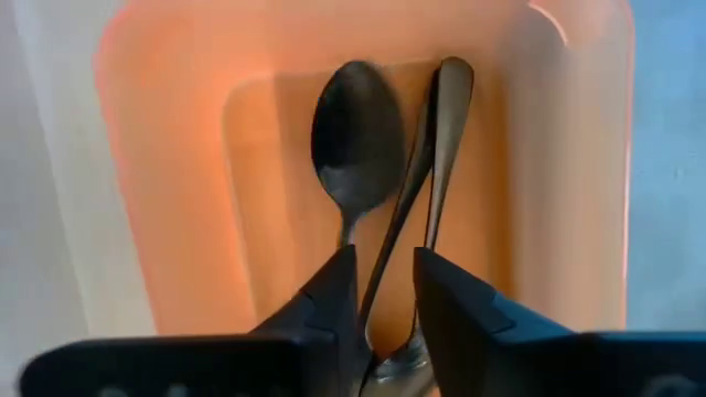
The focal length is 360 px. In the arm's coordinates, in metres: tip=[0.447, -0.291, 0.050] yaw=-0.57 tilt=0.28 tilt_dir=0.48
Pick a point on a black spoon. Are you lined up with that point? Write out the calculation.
Black spoon: at (355, 143)
Spot straight below the gripper: (367, 228)
Error right in the image ≈ -0.007 m
Error up in the image ≈ 0.036 m
Image right, in the arm's axes = (cos(yaw), sin(yaw)) = (cos(-0.57), sin(-0.57)) = (0.842, -0.540)
Image up, in the arm's axes = (-sin(yaw), cos(yaw)) = (0.540, 0.842)
Move = error right * image right + error up * image up = -0.007 * (0.842, -0.540) + 0.036 * (0.540, 0.842) = (0.014, 0.034) m
New position = tip + move = (0.447, -0.291) + (0.014, 0.034) = (0.461, -0.257) m
Distance to move = sqrt(0.014^2 + 0.034^2) = 0.037 m
Lined up (within 0.02 m)? 0.037 >= 0.02, so no
